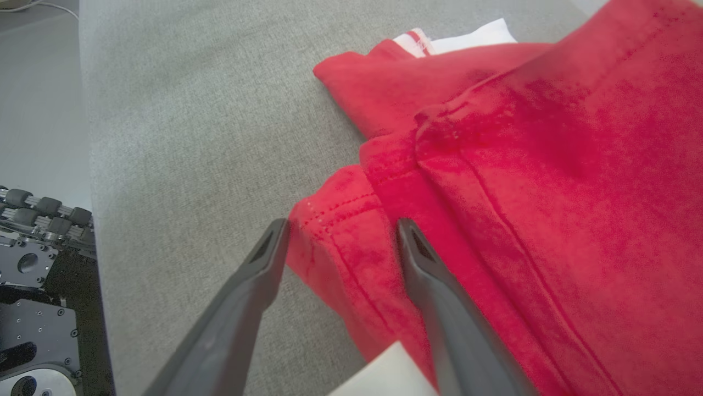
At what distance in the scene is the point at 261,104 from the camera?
0.529ft

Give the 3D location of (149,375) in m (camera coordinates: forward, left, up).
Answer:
(0.117, 0.091, -0.080)

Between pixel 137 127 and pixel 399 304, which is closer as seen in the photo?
pixel 399 304

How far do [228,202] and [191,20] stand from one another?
14.7 centimetres

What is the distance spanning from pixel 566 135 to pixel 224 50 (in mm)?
196

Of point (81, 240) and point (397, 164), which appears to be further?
point (81, 240)

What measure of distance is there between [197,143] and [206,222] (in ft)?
0.157

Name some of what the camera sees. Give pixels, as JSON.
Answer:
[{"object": "white label", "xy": [379, 376]}]

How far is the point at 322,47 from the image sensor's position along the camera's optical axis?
177 millimetres

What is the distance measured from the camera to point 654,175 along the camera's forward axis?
0.266 feet

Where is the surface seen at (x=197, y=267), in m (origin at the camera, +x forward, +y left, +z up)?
(0.133, 0.076, -0.035)

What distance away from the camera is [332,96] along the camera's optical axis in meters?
0.163

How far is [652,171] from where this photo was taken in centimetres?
8.1

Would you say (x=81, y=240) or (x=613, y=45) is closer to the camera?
(x=613, y=45)

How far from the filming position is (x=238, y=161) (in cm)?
15.0

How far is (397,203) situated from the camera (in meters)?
0.111

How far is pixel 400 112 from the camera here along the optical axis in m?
0.125

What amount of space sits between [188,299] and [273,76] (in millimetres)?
135
